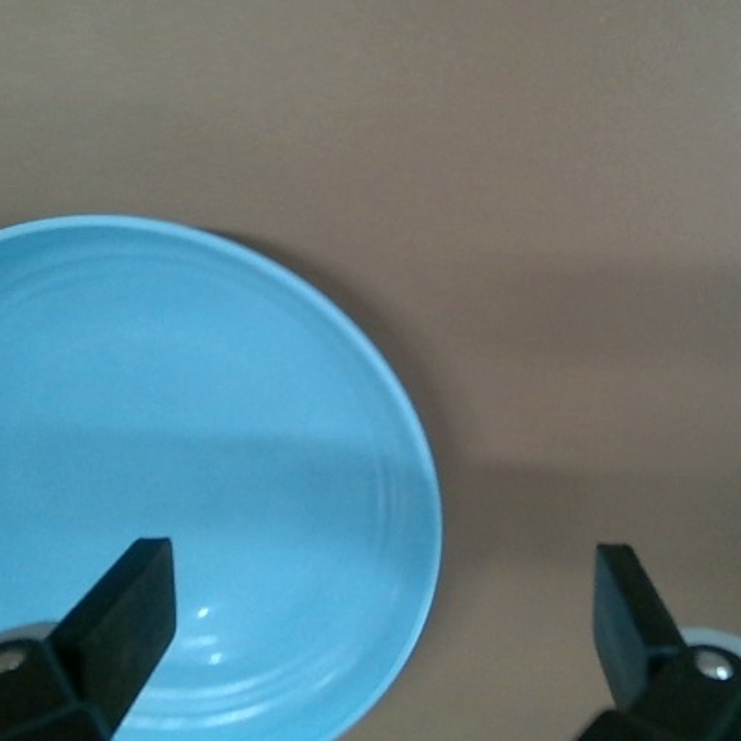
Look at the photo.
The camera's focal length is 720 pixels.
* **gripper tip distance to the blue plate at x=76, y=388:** 13.6 cm
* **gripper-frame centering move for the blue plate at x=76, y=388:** 10.9 cm left; 2.1 cm up
